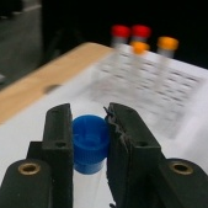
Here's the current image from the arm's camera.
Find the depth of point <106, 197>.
Approximately 0.326m.
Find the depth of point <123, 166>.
Approximately 0.081m.
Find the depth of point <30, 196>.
Approximately 0.058m.
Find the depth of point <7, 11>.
Approximately 2.426m.
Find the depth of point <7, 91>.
Approximately 0.516m.
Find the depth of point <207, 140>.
Approximately 0.434m.
